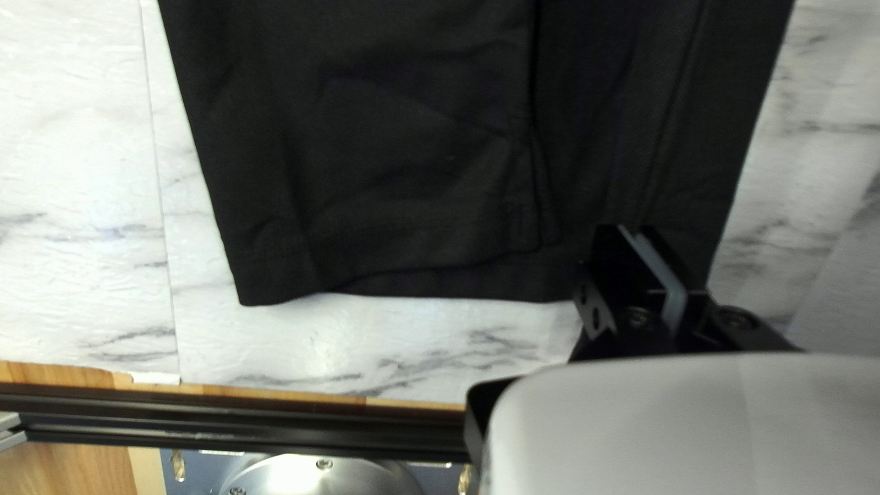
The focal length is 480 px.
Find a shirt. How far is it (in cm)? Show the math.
Location: (394, 174)
Opposite edges: (198, 152), (745, 152)
Size in the image = 745 − 198 = 547 px
Actual size ≈ 21.8 cm
Distance from the camera = focal length × actual size / size in the image = 480 × 21.8 / 547 = 19.1 cm
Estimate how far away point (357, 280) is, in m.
0.220
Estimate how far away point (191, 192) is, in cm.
20.4
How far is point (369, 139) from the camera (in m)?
0.191
